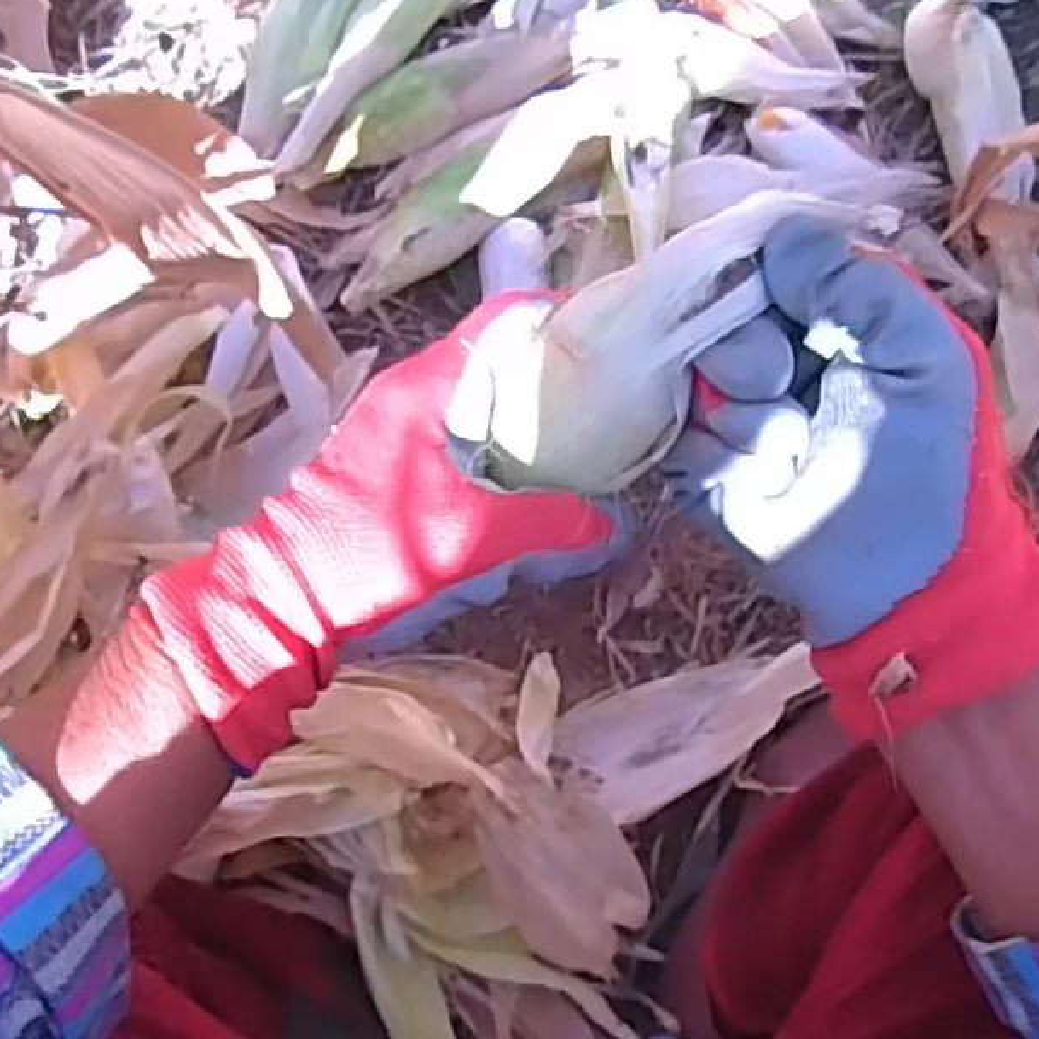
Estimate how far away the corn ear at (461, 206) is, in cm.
70.4
